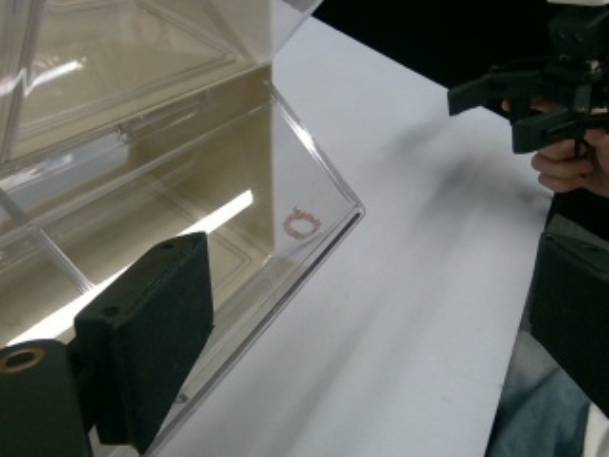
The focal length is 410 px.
Pixel (276, 357) and pixel (573, 56): which is further from the camera?
A. pixel (276, 357)
B. pixel (573, 56)

B. pixel (573, 56)

Pixel (499, 263) and pixel (290, 419): which is further from the camera?
A. pixel (290, 419)
B. pixel (499, 263)

B. pixel (499, 263)

Pixel (286, 120) and pixel (168, 86): which is further from the camera?
A. pixel (286, 120)
B. pixel (168, 86)

A. pixel (286, 120)

How far does the camera sit from pixel (217, 410)?
A. 4.7 cm
B. 10.2 cm
C. 47.7 cm
D. 22.0 cm

D. 22.0 cm

I want to know how far pixel (217, 410) is from pixel (168, 86).
A. 16.2 cm
B. 8.3 cm
C. 62.1 cm
D. 31.7 cm

A. 16.2 cm

Estimate the real-world distance between pixel (290, 419) and pixel (499, 263).
A. 22.8 cm
B. 38.3 cm

A. 22.8 cm

Distance of pixel (573, 56) relative to pixel (276, 357)?
A. 3.4 cm
B. 7.2 cm
C. 32.2 cm
D. 15.2 cm

C. 32.2 cm

